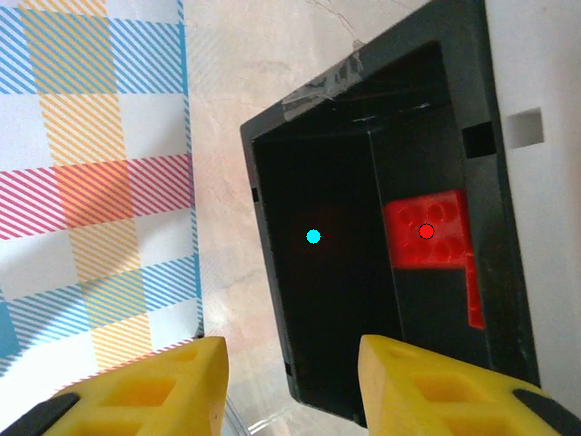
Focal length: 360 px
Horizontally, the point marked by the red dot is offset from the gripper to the right.
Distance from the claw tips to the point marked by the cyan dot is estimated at 9.7 cm.
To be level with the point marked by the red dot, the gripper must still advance 7.5 cm.
